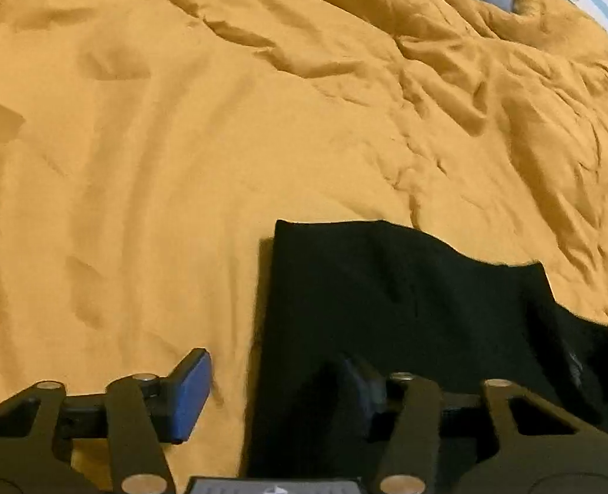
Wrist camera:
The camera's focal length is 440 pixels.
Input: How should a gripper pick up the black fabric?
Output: Pinch it gently by an edge
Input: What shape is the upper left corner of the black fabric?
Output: Roughly a right angle
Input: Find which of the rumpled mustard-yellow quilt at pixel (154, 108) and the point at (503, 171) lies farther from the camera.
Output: the point at (503, 171)
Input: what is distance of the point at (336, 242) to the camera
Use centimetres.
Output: 22.3 centimeters
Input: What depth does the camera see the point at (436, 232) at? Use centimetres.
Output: 30.3 centimeters
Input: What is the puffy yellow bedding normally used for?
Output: It is normally used to keep a person warm in bed.
